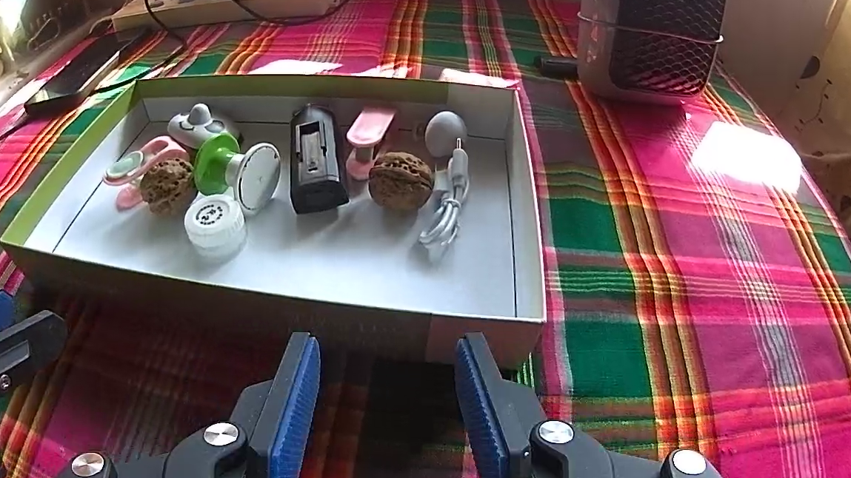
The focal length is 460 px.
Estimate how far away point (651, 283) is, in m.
0.183
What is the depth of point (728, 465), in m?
0.123
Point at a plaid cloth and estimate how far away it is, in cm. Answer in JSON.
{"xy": [717, 318], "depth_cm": 17.0}
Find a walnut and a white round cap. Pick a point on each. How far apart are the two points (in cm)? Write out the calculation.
Walnut: pixel (400, 178), depth ≈ 20.3 cm
White round cap: pixel (215, 225), depth ≈ 18.8 cm
Difference across the image ≈ 8.3 cm
Depth difference = 20.3 − 18.8 = 1.5 cm
Straight-line distance = √(difference across the image² + depth difference²) = √(8.3² + 1.5²) = 8.4 cm
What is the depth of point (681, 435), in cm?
13.6
